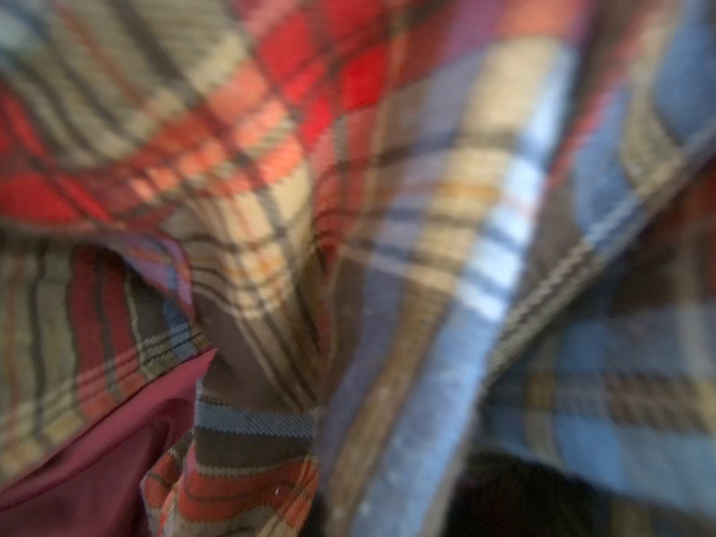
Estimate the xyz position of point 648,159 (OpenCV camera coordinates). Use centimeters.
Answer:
(4.5, -1.6, 4.5)

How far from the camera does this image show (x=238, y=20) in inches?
1.65

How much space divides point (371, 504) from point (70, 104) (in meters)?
0.08

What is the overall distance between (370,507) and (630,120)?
0.07 metres

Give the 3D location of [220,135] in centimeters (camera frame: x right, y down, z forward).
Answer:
(-2.2, -2.0, 4.9)

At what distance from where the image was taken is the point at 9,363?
0.207 feet

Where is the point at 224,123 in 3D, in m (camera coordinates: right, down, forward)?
(-0.021, -0.022, 0.048)

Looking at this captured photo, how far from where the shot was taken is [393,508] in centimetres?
5.5

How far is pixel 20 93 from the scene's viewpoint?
0.155ft

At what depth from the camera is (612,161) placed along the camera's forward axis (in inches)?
1.78

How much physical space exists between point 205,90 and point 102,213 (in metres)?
0.03

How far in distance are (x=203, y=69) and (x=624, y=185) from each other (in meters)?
0.07

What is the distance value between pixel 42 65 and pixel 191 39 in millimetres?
24

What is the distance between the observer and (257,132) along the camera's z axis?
0.05 m

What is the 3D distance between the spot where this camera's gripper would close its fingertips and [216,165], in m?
0.08

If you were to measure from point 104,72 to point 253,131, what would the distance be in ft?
0.07

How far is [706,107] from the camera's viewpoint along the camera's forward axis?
1.62 inches

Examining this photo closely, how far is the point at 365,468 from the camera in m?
0.06

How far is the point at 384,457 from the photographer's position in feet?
0.18
